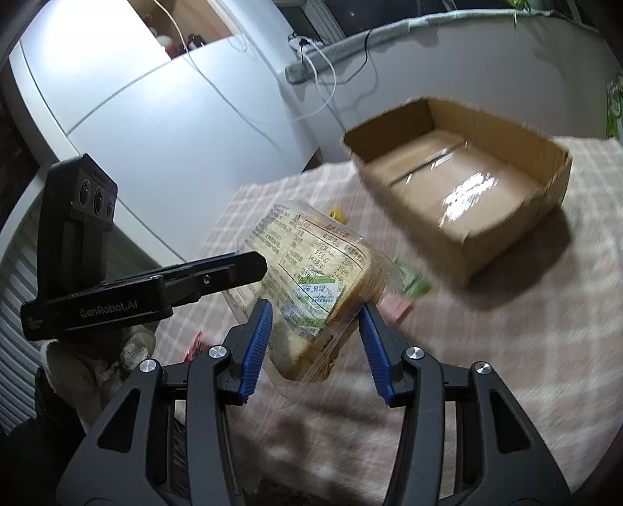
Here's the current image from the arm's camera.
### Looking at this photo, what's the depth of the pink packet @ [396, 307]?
187 millimetres

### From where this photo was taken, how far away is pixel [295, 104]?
730 millimetres

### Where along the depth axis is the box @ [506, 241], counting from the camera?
137 millimetres

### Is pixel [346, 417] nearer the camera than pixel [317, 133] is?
Yes

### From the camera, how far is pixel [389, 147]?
337 millimetres

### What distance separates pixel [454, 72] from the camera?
435 millimetres

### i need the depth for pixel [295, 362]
103 millimetres

